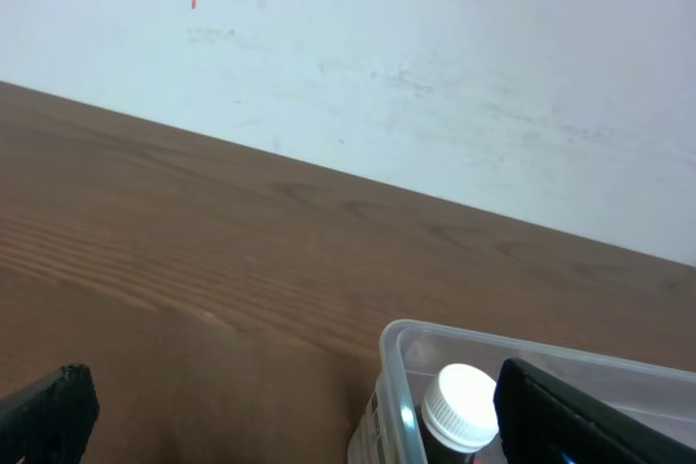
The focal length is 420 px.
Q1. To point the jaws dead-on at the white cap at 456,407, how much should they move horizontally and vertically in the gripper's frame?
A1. 6.7 cm to the right, then 5.9 cm down

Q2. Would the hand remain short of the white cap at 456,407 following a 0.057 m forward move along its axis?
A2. no

